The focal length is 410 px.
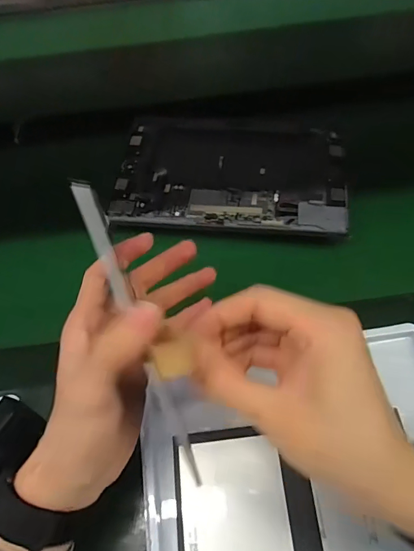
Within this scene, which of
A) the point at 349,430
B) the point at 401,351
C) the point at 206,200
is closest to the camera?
the point at 349,430

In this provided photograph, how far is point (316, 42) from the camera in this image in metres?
0.66

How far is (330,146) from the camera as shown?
0.47m

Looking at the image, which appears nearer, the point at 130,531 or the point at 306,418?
the point at 306,418

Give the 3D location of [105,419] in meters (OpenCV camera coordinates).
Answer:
(-0.054, 0.077, 0.222)

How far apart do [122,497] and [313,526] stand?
14.4cm

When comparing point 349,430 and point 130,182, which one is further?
point 130,182

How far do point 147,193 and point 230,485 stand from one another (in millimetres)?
300

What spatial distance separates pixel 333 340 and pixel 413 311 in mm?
214

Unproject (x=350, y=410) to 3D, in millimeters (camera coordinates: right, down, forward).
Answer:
(69, 65, 198)

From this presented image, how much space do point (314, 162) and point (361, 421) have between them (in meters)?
0.33

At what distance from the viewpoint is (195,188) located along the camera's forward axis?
0.45m

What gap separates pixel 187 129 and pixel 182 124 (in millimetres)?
15

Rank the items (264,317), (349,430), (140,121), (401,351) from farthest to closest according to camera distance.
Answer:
(140,121), (401,351), (264,317), (349,430)

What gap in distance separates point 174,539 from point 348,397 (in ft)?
0.59

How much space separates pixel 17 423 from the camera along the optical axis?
0.829ft

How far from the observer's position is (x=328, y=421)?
196 millimetres

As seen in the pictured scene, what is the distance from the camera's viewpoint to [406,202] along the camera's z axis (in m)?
0.53

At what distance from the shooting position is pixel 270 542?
286mm

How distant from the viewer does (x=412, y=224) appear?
502mm

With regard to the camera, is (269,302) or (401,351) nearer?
(269,302)

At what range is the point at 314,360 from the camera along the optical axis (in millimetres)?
205

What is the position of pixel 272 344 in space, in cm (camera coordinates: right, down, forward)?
(4.1, 4.3, 25.7)
